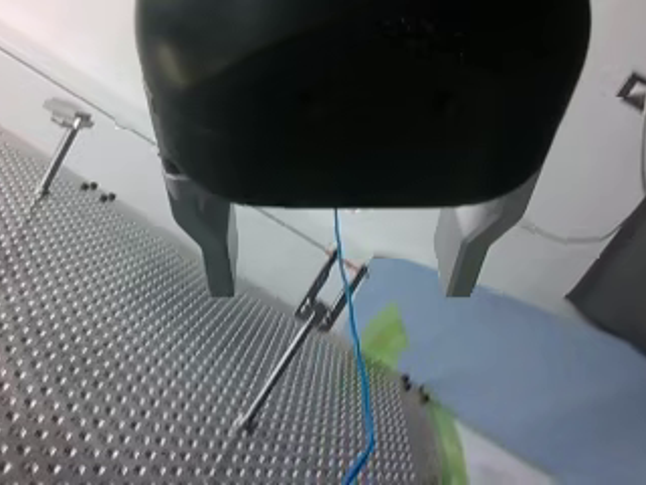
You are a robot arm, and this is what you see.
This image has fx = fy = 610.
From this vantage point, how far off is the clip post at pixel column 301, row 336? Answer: 48.5 centimeters
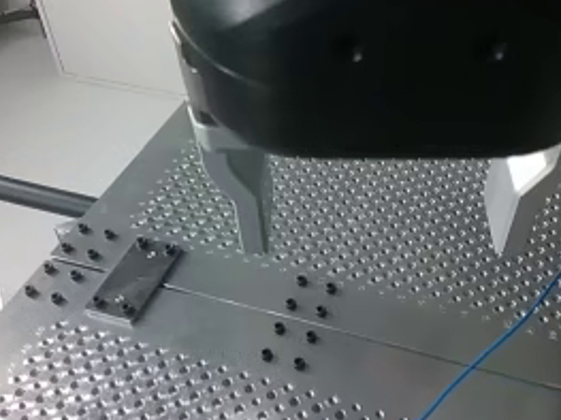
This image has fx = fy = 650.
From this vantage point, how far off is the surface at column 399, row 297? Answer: 60.9 centimeters
